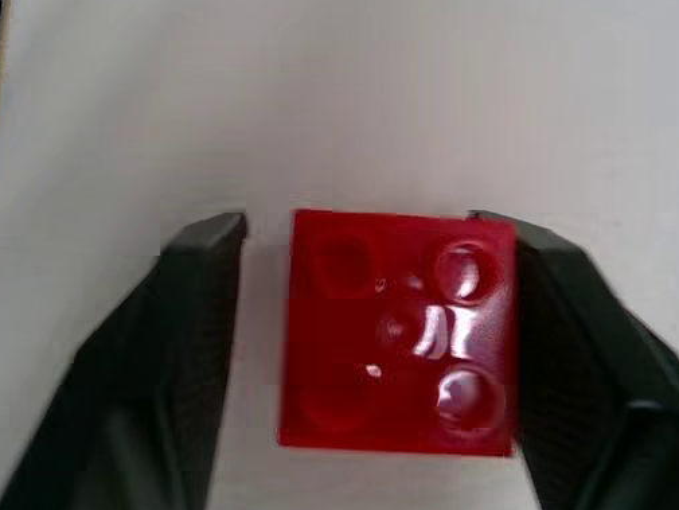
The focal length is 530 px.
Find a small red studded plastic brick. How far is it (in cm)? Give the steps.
Pixel: (402, 349)
Endpoints: (288, 327), (516, 339)
Apparent size = sqrt((516 - 288)^2 + (339 - 327)^2) = 228 px
True size ≈ 3.4 cm
Depth = focal length * true size / apparent size = 530 * 3.4 / 228 = 7.9 cm
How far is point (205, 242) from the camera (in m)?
0.086
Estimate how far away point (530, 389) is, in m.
0.077
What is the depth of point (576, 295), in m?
0.070
